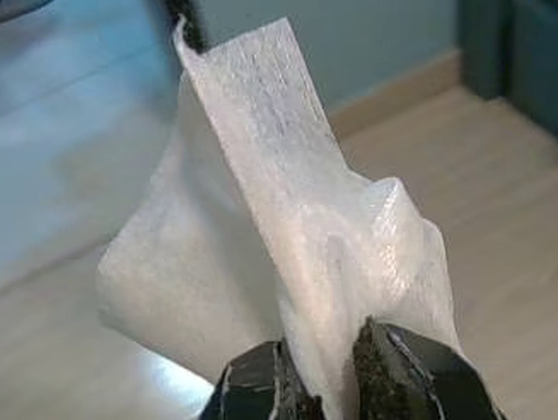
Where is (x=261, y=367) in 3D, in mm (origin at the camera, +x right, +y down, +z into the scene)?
(-2, 19, 82)

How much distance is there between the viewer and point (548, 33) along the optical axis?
0.965 meters

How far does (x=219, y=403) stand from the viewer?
0.076m

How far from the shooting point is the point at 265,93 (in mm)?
114

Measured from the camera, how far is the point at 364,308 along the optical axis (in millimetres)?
98

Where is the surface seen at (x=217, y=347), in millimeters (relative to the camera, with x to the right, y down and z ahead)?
(-11, 24, 117)

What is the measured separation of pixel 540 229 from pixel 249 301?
921 mm

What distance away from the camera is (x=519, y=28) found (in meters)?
1.015

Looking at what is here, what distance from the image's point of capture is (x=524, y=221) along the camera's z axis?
38.27 inches

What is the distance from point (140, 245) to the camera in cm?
12.4

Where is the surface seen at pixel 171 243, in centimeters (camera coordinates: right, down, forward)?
(-1.8, 0.6, 11.9)

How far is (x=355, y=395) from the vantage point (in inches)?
3.47

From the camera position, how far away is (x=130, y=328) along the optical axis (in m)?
0.129
